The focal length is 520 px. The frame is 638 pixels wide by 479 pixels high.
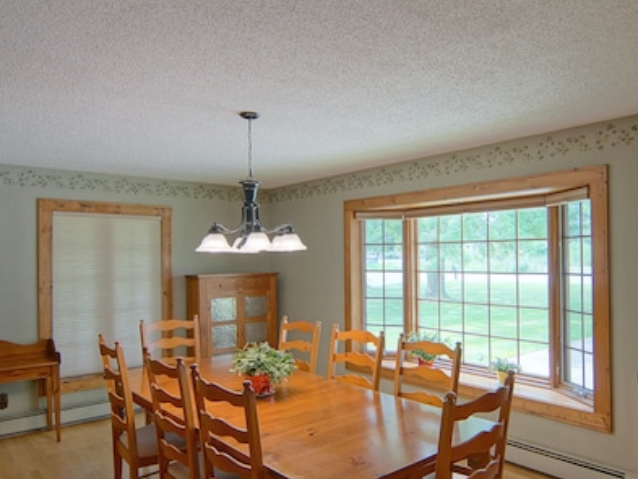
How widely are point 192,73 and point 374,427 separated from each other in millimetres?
1719

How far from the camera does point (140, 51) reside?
2.02 metres

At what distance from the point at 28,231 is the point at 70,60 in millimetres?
3023

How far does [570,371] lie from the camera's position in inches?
136

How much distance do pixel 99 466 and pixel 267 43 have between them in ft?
10.9

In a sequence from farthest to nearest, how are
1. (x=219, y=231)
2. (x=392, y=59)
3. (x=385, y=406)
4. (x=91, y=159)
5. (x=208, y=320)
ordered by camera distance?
(x=208, y=320) → (x=91, y=159) → (x=219, y=231) → (x=385, y=406) → (x=392, y=59)

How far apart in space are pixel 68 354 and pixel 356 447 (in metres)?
3.70

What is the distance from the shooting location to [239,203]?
5.82m

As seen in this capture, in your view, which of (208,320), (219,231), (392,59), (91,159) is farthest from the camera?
(208,320)

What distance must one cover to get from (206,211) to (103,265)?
115 centimetres

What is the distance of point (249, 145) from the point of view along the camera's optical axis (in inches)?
143

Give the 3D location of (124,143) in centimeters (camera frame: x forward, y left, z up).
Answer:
(367, 132, 65)

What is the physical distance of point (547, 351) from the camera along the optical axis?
11.8 feet

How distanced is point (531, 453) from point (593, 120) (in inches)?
86.5

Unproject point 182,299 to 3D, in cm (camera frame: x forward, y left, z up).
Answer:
(543, 138, -62)

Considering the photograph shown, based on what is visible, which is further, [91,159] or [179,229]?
[179,229]

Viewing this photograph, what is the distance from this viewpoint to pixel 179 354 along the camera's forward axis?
5.37 meters

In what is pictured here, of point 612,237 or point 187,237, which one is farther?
point 187,237

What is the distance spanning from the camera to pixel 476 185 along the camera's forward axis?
12.2 feet

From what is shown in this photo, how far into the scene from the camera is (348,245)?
4.81 metres

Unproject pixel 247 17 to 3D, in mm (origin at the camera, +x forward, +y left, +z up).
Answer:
(1721, 228, 725)

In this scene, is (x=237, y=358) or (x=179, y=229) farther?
(x=179, y=229)

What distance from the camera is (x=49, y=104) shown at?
2759 mm
